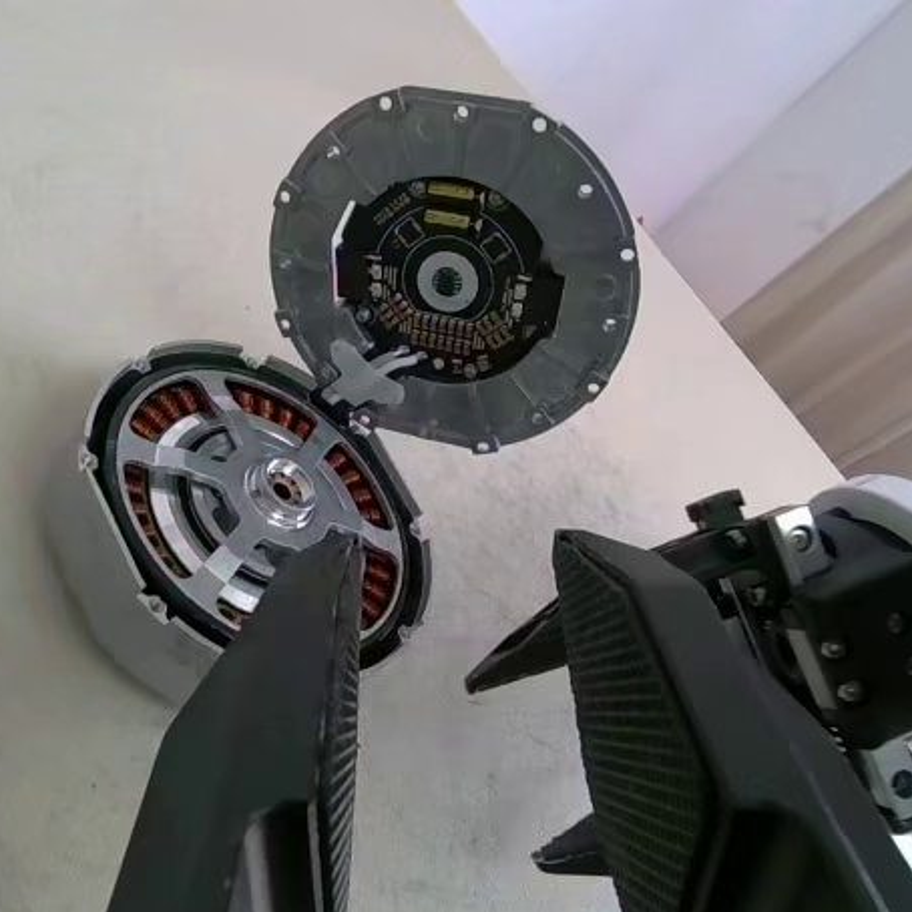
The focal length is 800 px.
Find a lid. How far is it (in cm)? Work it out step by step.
Location: (454, 260)
Endpoints: (432, 437), (476, 96)
Size in pixels = √((476 - 432)² + (437 - 96)²) = 344 px
Actual size ≈ 8.3 cm
Depth = focal length × actual size / size in pixels = 800 × 8.3 / 344 = 19.3 cm
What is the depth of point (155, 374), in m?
0.194
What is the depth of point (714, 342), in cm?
60.6
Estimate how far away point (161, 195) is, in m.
0.281
